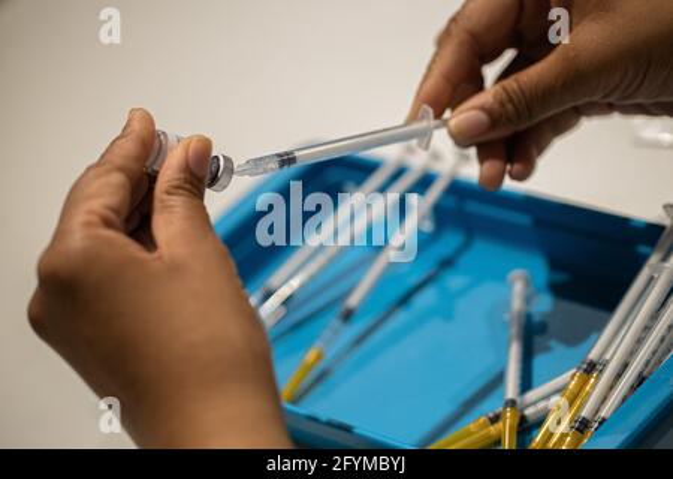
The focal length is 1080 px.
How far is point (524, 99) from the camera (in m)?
0.51
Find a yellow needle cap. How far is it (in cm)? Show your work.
Position in the image: (560, 409)
Edge pixels: (534, 448), (584, 373)
Size in pixels = √((584 − 534)² + (448 − 373)²) = 90 px
True size ≈ 3.8 cm
Depth = focal length × true size / size in pixels = 1080 × 3.8 / 90 = 45.6 cm
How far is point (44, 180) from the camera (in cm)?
58.9
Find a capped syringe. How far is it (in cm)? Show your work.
Position in the image: (368, 280)
Edge pixels: (284, 400), (464, 154)
Size in pixels = √((464 − 284)² + (400 − 154)²) = 305 px
True size ≈ 16.2 cm
Depth = focal length × true size / size in pixels = 1080 × 16.2 / 305 = 57.4 cm
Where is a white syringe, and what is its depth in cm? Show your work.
Position in the image: (346, 145)
Edge pixels: (234, 172), (447, 120)
Size in pixels = √((447 − 234)² + (172 − 120)²) = 219 px
True size ≈ 9.9 cm
Depth = focal length × true size / size in pixels = 1080 × 9.9 / 219 = 48.8 cm
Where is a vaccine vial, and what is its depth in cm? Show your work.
Position in the image: (214, 169)
Edge pixels: (153, 148), (232, 175)
Size in pixels = √((232 − 153)² + (175 − 148)²) = 83 px
True size ≈ 3.3 cm
Depth = focal length × true size / size in pixels = 1080 × 3.3 / 83 = 42.9 cm
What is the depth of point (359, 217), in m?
0.62
